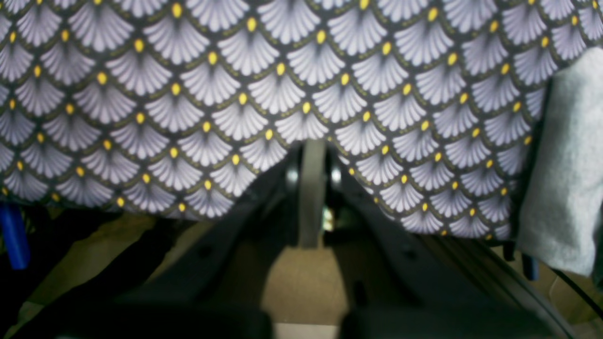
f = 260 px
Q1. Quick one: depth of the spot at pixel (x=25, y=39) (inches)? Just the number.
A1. 5.3

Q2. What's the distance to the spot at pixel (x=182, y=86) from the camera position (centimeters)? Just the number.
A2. 15.1

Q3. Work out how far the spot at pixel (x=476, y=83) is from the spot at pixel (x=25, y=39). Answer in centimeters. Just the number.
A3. 26.1

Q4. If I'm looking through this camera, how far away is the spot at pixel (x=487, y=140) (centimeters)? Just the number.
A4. 17.5

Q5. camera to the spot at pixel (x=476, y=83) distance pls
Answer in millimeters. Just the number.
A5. 160

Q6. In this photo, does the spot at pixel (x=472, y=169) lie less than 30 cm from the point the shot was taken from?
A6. yes

